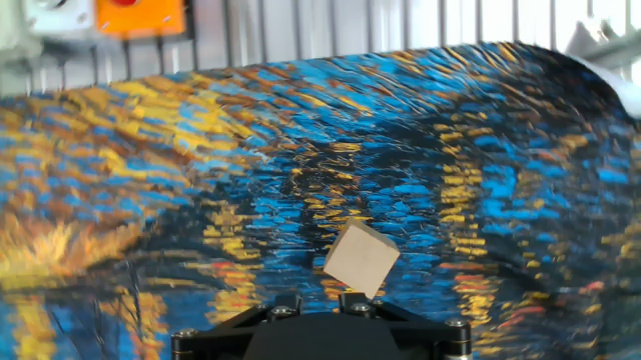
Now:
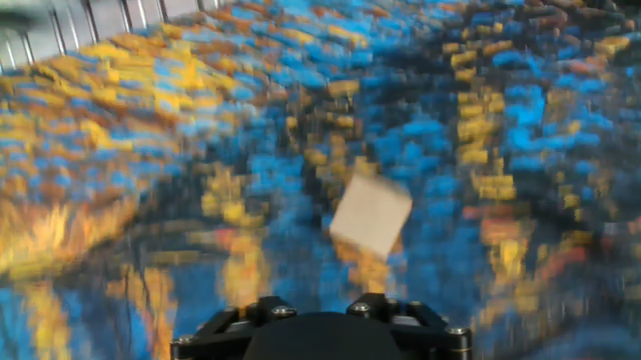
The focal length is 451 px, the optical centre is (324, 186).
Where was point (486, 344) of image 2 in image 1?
out of view
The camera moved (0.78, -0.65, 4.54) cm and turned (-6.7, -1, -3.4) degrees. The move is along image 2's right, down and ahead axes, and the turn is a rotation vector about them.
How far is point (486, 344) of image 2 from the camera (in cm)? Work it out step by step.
In image 1: out of view, so can't triangulate
Depth ≈ 48.6 cm
